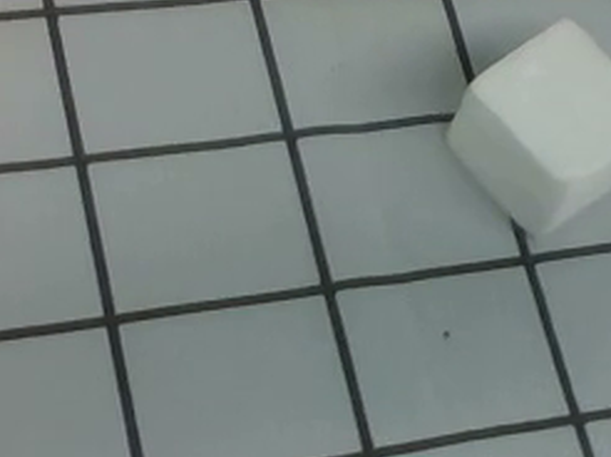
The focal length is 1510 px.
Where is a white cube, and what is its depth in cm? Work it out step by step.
Pixel: (555, 127)
Edge pixels: (496, 64), (608, 190)
Size in the image = sqrt((608 - 496)**2 + (190 - 64)**2) = 169 px
True size ~ 4.1 cm
Distance from the camera = focal length * true size / size in the image = 1510 * 4.1 / 169 = 36.6 cm
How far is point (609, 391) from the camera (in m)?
0.366
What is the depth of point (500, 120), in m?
0.360
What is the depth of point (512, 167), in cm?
36.7
